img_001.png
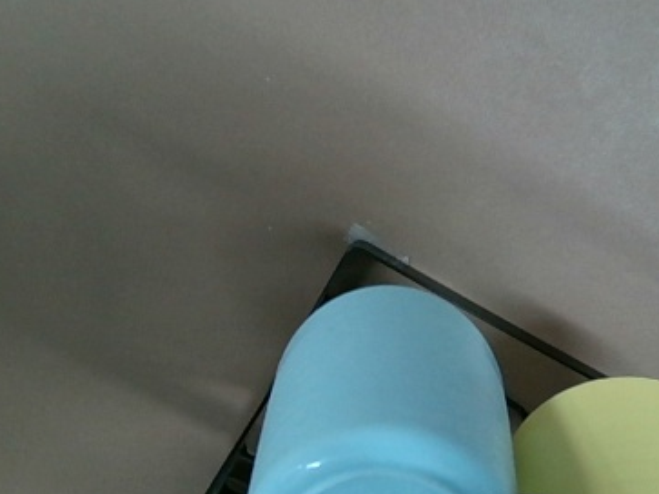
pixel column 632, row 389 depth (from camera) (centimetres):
20.5
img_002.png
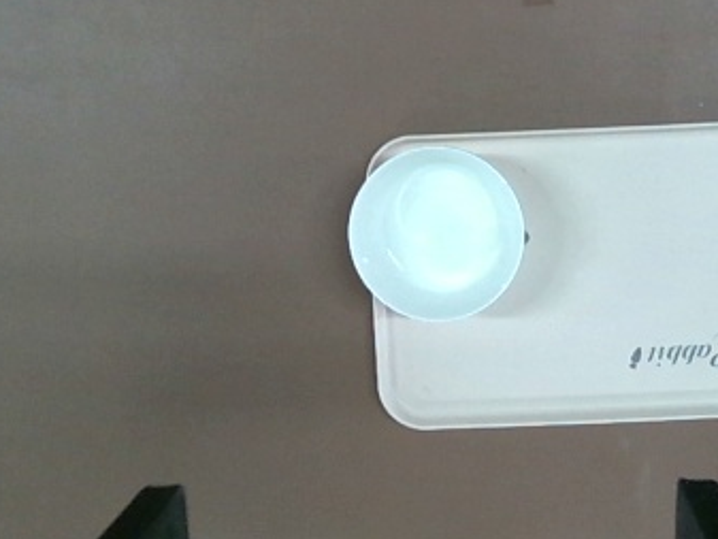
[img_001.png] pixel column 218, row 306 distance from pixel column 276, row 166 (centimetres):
6.4
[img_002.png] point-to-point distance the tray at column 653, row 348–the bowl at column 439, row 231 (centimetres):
18.2
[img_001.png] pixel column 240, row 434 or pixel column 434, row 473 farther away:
pixel column 240, row 434
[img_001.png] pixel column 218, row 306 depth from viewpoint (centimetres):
30.3
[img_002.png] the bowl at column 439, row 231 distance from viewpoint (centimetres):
59.2
